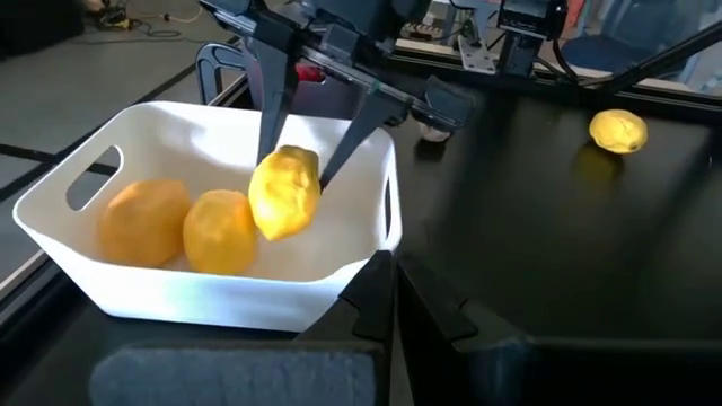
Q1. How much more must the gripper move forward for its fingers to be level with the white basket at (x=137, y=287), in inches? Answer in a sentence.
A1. In the pointing direction, the distance still to close between the jaws and the white basket at (x=137, y=287) is 2.9 in.

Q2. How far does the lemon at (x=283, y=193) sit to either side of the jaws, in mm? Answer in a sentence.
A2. To be in line with the lemon at (x=283, y=193), the fingertips should slide 59 mm left.

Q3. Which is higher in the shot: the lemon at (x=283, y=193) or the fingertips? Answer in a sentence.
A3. In the shot, the lemon at (x=283, y=193) appears higher than the fingertips.

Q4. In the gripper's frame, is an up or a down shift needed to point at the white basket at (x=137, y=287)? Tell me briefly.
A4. It's down in the gripper's frame.

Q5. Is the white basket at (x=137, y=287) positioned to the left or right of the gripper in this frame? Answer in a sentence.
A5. To bring the tool in line with the white basket at (x=137, y=287), nudge it left.

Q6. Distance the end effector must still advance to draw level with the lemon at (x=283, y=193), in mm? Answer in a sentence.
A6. To be level with the lemon at (x=283, y=193), the gripper must still advance 114 mm.

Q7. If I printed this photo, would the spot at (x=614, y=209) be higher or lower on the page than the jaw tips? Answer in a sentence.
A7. The spot at (x=614, y=209) is higher in the photo.

